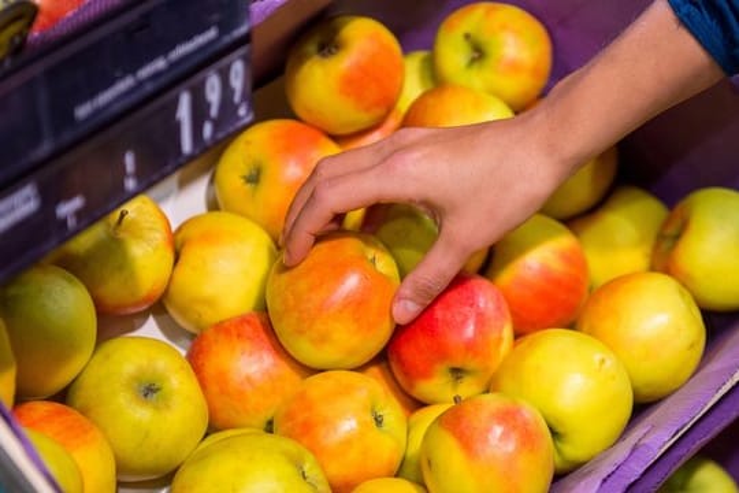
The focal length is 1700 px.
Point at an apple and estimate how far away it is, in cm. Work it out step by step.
Location: (143, 404)
Edges: (107, 340), (175, 467)
Size in the image = √((175 − 107)² + (467 − 340)²) = 144 px
True size ≈ 7.3 cm
Distance from the camera = focal length × true size / size in the image = 1700 × 7.3 / 144 = 86.2 cm
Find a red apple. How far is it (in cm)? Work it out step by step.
Location: (334, 301)
Edges: (297, 359), (375, 238)
Size in the image = √((375 − 297)² + (359 − 238)²) = 144 px
True size ≈ 7.5 cm
Distance from the camera = focal length × true size / size in the image = 1700 × 7.5 / 144 = 88.5 cm
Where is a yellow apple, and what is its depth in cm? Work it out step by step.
Location: (569, 390)
Edges: (524, 336), (613, 443)
Size in the image = √((613 − 524)² + (443 − 336)²) = 139 px
True size ≈ 7.4 cm
Distance from the camera = focal length × true size / size in the image = 1700 × 7.4 / 139 = 90.5 cm
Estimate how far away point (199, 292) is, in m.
0.940
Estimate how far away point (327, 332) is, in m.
0.882
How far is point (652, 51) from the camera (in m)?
0.859
